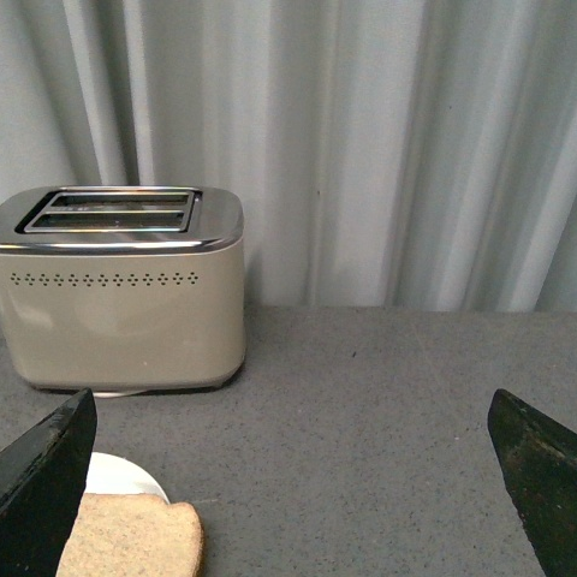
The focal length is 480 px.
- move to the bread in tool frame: left by 93 millimeters, down by 259 millimeters and forward by 138 millimeters
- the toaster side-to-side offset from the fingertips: left by 125 millimeters
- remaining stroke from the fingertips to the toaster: 303 millimeters
